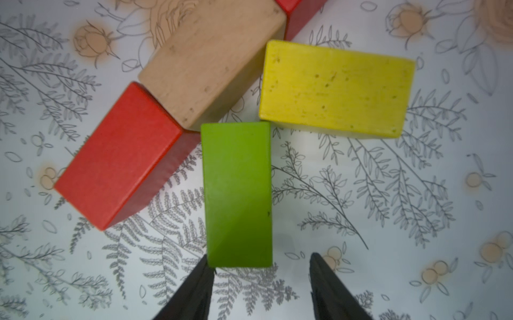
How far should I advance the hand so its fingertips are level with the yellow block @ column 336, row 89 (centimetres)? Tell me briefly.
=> 1.5 centimetres.
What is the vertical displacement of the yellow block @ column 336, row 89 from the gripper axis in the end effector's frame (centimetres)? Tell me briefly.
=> Estimate: 8.0 centimetres up.
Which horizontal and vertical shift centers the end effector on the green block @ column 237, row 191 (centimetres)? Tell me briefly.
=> Slide 1.0 centimetres left and 4.3 centimetres up.
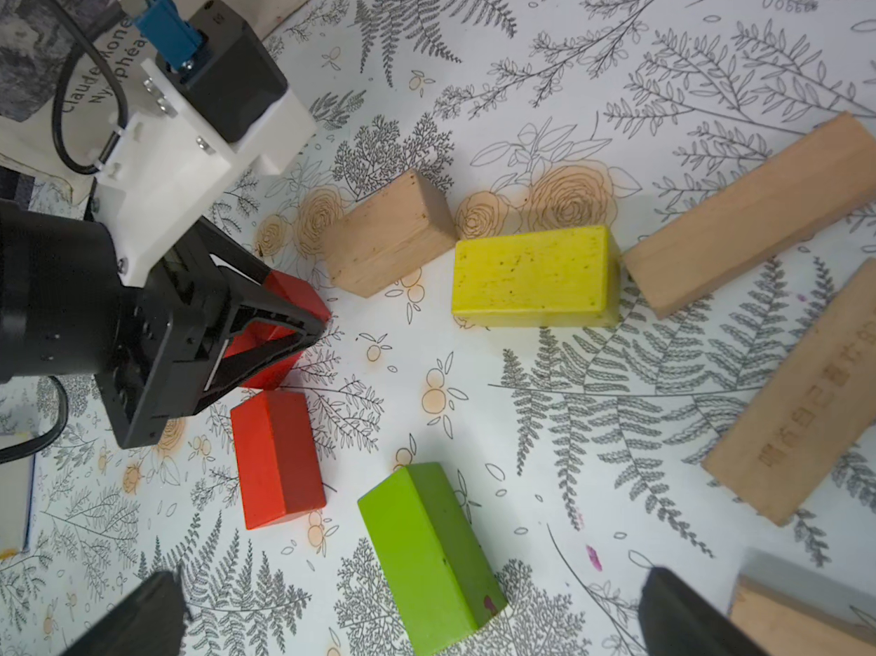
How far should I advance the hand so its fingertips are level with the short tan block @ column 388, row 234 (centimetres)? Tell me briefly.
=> 15.3 centimetres.
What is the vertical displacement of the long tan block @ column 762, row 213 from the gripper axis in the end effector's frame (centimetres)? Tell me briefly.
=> Estimate: 5.0 centimetres up.
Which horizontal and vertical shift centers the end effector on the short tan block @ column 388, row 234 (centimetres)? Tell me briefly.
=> Slide 0.9 centimetres left and 2.5 centimetres up.
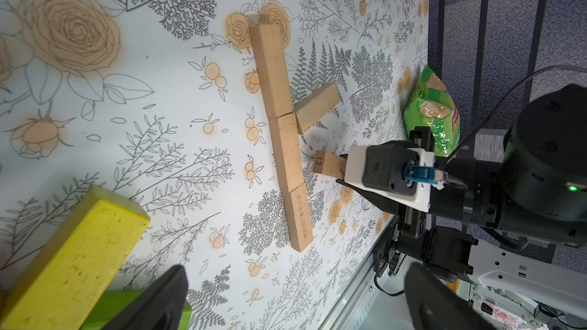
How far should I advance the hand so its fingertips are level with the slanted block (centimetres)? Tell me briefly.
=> 17.8 centimetres.
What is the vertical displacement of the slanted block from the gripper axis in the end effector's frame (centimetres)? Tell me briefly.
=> Estimate: 1.2 centimetres up.
